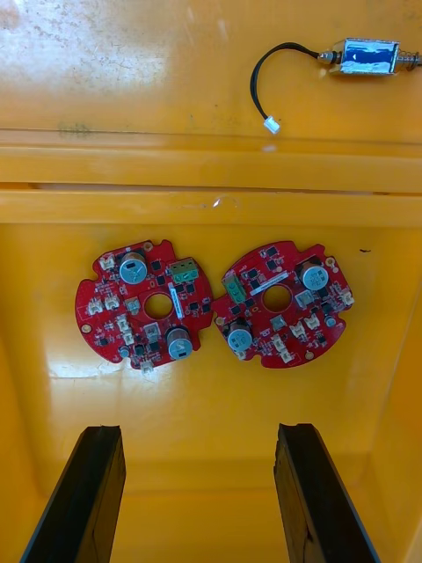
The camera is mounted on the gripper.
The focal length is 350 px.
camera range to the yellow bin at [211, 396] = 0.28 metres
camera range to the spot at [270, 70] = 0.19 metres
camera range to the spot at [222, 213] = 0.15 metres
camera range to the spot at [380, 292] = 0.25 metres
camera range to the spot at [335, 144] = 0.20 metres
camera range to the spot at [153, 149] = 0.14 metres
